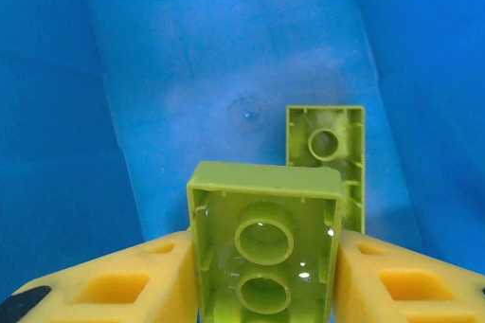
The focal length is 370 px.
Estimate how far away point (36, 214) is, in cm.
11.5
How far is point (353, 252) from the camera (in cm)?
7.6
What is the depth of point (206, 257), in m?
0.08
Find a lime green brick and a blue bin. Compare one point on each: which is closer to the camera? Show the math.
Lime green brick: pixel (266, 222), depth: about 7.6 cm
Blue bin: pixel (139, 27), depth: about 17.8 cm
Compare the depths: 7.6 < 17.8
Closer to the camera: lime green brick
